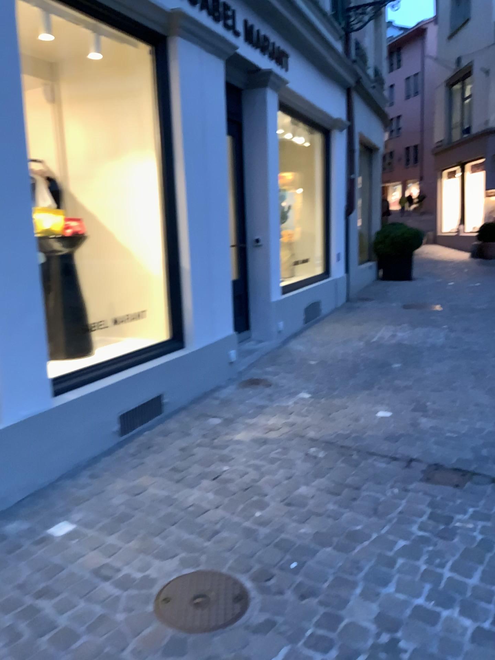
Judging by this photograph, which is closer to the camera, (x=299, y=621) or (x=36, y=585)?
(x=299, y=621)

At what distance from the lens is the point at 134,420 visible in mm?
3496

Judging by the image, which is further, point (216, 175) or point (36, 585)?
point (216, 175)

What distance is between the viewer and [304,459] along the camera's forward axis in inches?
119

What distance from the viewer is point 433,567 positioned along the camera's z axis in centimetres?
208

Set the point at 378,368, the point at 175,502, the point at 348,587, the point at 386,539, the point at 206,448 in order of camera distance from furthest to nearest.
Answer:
the point at 378,368, the point at 206,448, the point at 175,502, the point at 386,539, the point at 348,587

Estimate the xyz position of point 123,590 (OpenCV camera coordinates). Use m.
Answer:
(-0.44, 0.96, 1.99)

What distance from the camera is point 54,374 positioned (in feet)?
10.1

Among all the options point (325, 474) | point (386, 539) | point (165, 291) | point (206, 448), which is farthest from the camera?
point (165, 291)

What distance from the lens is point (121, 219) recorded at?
4.20 metres

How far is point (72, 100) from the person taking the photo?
13.8 feet

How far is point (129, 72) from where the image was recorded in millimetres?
3992

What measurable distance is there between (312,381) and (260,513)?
197cm

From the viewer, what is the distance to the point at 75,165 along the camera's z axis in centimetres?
428

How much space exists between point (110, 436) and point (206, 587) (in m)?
1.47

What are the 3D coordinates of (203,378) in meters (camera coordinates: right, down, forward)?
(-0.32, 0.42, 4.17)

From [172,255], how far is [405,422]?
78.5 inches

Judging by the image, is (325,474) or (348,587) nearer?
(348,587)

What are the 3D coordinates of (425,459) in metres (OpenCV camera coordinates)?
(0.97, 0.74, 2.99)

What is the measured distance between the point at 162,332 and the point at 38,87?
2133mm

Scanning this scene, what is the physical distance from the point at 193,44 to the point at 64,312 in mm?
2132

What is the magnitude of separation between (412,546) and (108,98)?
3.58 meters

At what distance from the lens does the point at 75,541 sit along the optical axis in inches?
90.5
